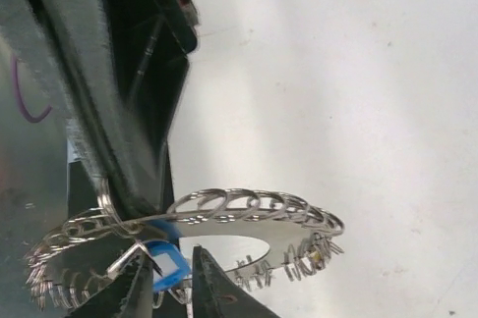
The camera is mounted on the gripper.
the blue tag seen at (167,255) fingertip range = 2 mm.
